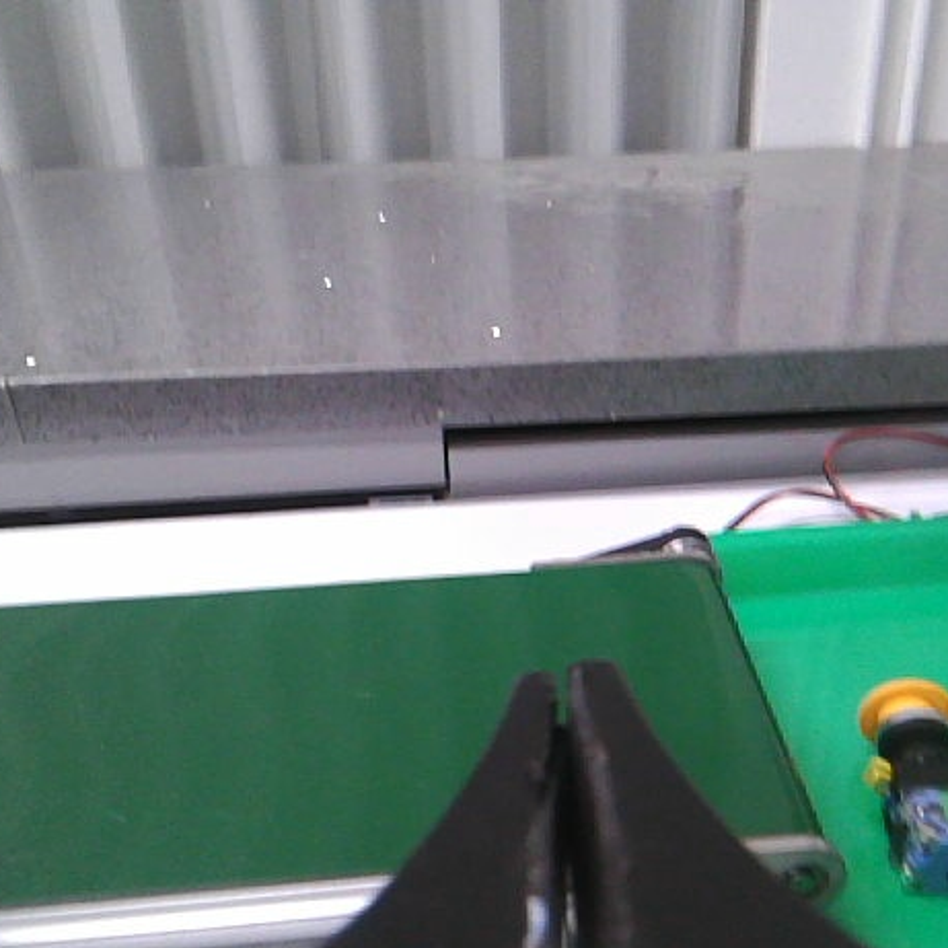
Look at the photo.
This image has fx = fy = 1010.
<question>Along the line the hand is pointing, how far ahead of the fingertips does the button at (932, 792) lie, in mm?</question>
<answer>206 mm</answer>
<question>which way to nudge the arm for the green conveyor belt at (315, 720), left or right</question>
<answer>left</answer>
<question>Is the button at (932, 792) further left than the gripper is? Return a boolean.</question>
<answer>false</answer>
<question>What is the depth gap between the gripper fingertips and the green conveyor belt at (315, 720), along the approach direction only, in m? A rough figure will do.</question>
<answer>0.20 m</answer>
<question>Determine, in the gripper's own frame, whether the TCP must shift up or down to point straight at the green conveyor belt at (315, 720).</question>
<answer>down</answer>
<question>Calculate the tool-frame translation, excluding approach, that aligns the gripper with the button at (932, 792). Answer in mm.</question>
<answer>right: 131 mm, down: 166 mm</answer>
